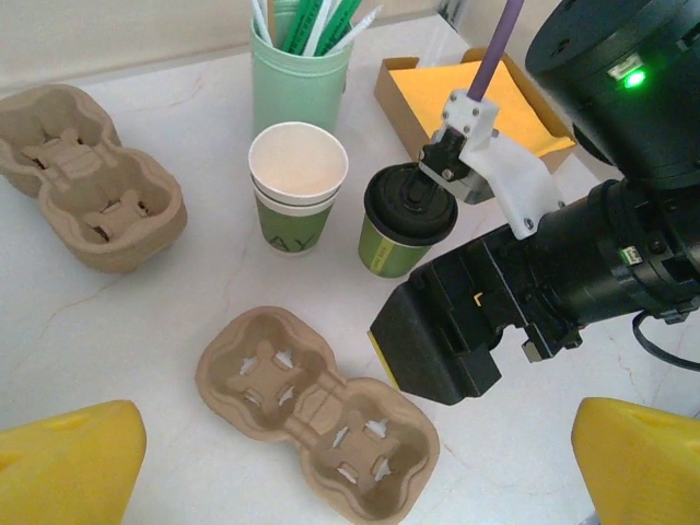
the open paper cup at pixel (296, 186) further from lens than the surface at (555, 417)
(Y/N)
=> N
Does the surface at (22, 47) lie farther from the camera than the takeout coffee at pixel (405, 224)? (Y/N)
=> Y
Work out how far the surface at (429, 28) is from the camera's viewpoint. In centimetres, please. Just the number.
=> 75
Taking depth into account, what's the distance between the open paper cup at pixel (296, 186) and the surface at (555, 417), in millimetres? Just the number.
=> 350
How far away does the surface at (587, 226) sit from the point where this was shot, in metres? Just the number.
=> 0.18
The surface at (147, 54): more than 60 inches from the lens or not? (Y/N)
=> N
